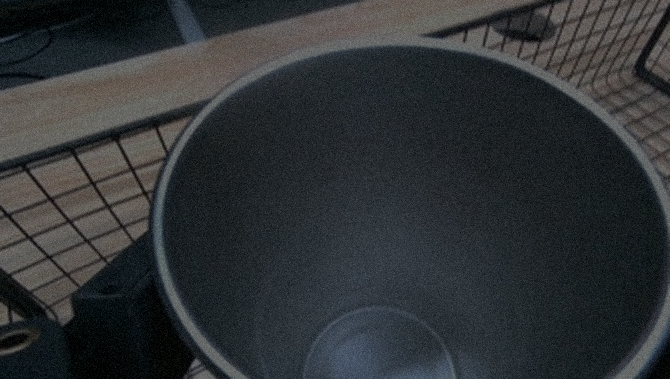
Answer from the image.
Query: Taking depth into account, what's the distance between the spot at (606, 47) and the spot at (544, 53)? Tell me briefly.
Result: I'd say 5.0 cm.
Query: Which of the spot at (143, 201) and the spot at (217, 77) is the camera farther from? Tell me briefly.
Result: Probably the spot at (217, 77).
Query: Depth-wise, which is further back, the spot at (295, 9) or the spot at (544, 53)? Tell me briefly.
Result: The spot at (295, 9) is more distant.
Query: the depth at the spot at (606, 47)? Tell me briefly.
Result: Maybe 30.5 cm.
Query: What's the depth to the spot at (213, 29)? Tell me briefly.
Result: The depth is 149.6 cm.
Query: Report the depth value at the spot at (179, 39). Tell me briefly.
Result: 147.7 cm.
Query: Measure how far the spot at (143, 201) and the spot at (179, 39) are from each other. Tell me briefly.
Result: About 142.0 cm.
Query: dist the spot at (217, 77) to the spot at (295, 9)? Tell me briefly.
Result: roughly 142.5 cm
